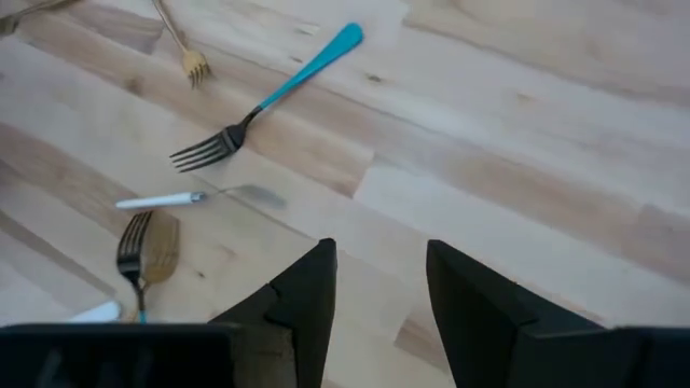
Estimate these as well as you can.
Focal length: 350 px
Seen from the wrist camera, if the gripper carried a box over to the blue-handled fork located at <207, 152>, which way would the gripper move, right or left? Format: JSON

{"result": "left"}

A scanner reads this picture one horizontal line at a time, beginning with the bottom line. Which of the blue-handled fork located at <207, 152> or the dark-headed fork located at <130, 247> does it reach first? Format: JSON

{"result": "the dark-headed fork"}

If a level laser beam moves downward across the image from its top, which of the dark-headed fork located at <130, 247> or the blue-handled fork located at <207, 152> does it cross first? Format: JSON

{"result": "the blue-handled fork"}

